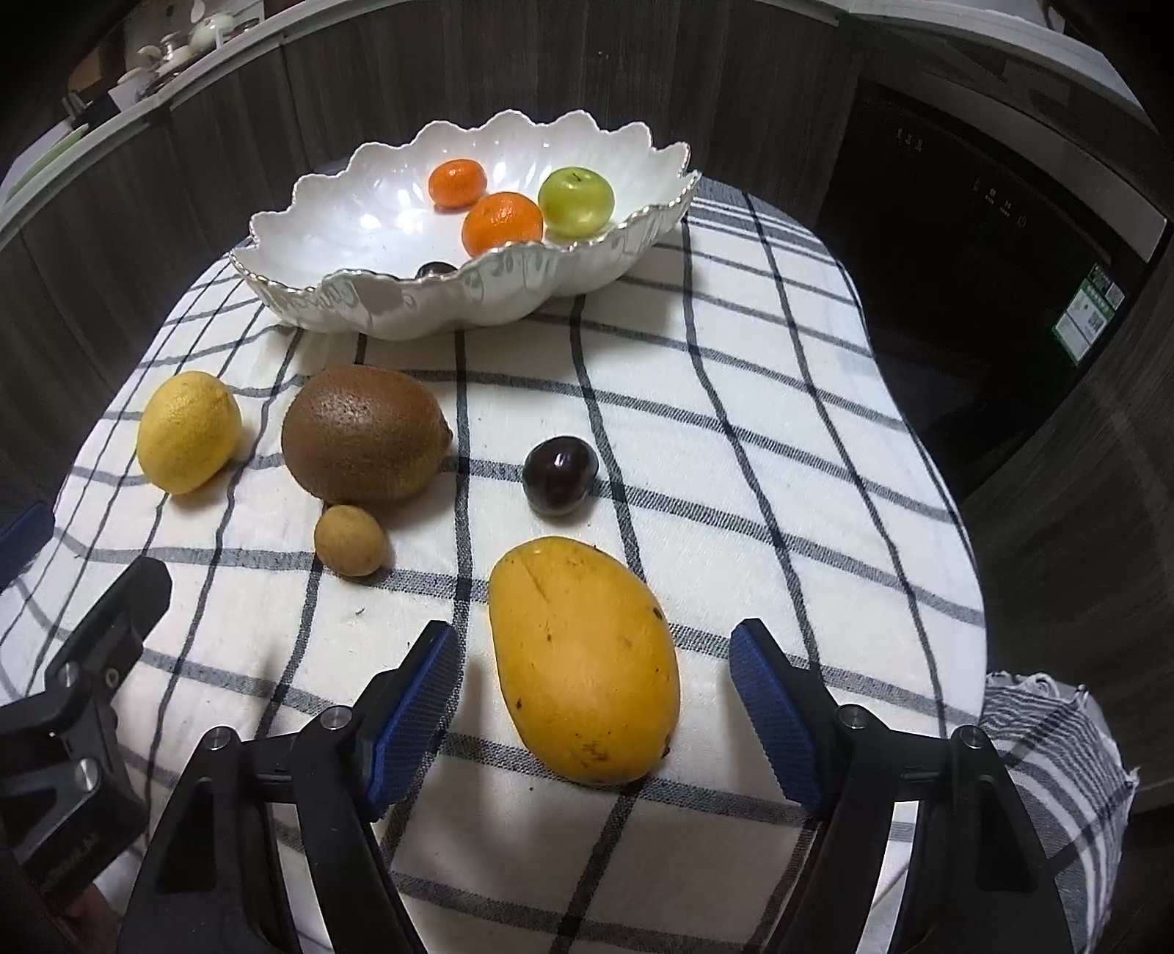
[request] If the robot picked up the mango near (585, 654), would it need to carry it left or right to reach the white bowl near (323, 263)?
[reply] left
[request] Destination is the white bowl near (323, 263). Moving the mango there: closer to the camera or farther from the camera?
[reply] farther
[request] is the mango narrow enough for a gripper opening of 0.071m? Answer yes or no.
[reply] yes
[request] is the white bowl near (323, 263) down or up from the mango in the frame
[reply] up
